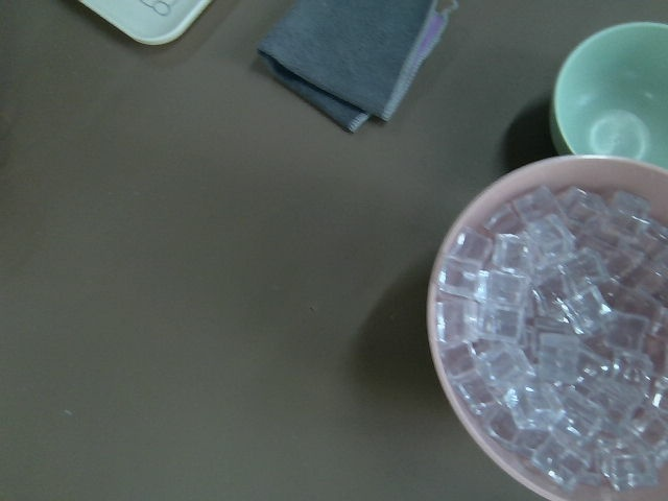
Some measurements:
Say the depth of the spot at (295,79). Roughly 0.413 m from the viewpoint.
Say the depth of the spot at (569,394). Roughly 0.304 m from the viewpoint.
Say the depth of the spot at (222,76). Roughly 0.419 m from the viewpoint.
